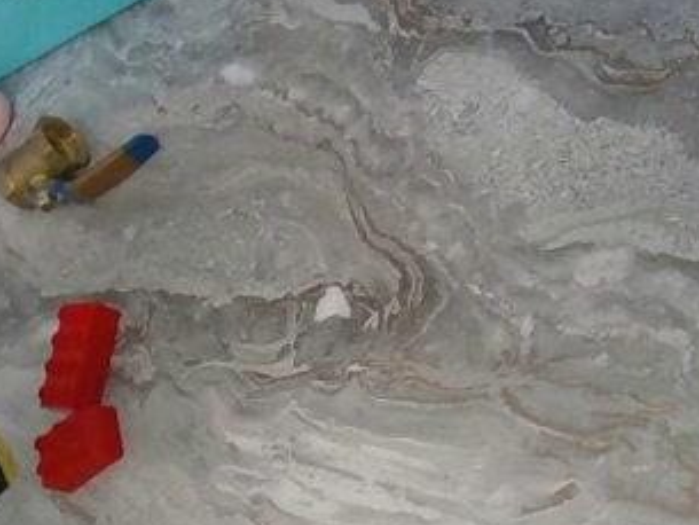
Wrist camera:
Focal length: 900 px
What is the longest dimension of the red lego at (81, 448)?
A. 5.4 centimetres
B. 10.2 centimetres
A.
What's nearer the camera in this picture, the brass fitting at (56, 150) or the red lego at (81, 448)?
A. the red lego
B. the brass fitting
A.
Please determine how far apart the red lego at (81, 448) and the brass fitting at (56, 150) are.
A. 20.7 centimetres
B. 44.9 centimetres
A.
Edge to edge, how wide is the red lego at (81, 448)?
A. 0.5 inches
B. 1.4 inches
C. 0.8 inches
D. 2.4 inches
B.
